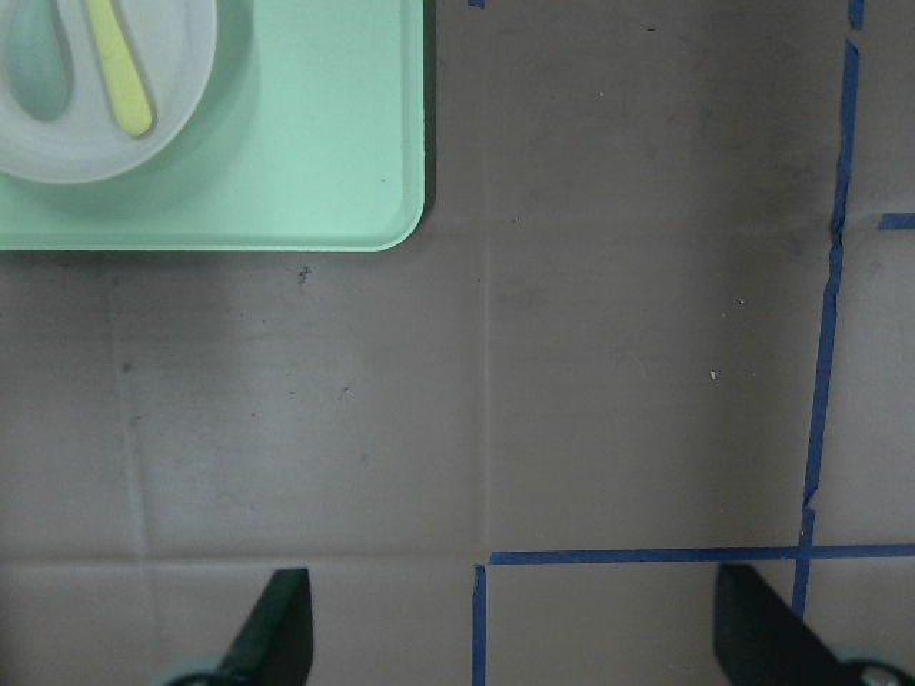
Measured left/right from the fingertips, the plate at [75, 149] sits 26.0 centimeters left.
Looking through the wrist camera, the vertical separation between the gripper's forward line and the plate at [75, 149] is 15.8 centimeters up.
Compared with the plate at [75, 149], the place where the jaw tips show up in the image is lower.
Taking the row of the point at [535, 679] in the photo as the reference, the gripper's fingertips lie above it.
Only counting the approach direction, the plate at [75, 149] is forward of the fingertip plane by 27.8 centimeters.
